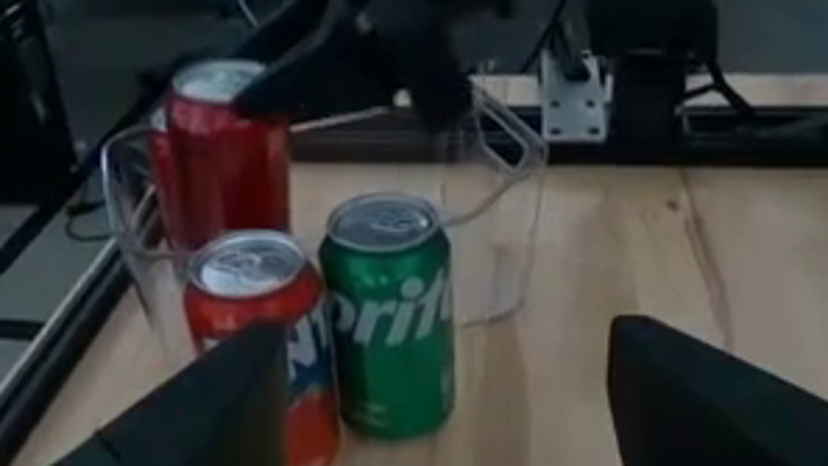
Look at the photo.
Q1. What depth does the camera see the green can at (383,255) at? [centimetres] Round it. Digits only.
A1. 42

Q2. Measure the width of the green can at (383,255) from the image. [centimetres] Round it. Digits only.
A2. 6

